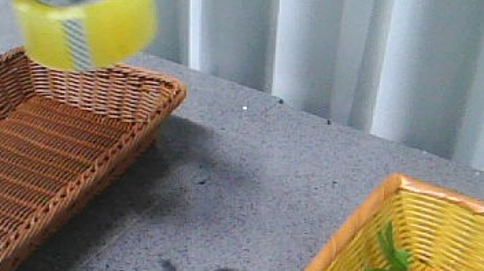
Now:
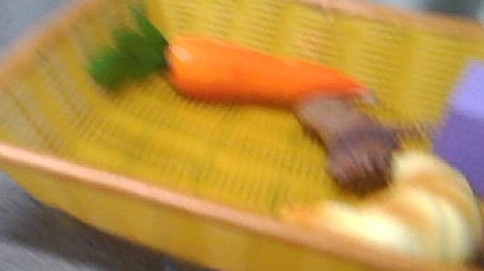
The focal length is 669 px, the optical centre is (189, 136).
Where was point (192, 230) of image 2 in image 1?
out of view
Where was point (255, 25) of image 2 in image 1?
out of view
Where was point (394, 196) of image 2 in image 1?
out of view
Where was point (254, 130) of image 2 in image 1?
out of view
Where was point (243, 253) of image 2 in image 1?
out of view
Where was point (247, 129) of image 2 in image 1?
out of view
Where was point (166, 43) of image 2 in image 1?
out of view
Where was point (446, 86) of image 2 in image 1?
out of view
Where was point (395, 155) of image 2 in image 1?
out of view
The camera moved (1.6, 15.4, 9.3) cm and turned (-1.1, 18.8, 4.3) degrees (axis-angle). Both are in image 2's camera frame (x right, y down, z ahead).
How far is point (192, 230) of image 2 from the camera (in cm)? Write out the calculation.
Match in image 1: out of view, so can't triangulate
Depth by eye ≈ 28.9 cm
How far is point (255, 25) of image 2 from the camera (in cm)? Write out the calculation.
Match in image 1: out of view, so can't triangulate
Depth by eye ≈ 50.9 cm
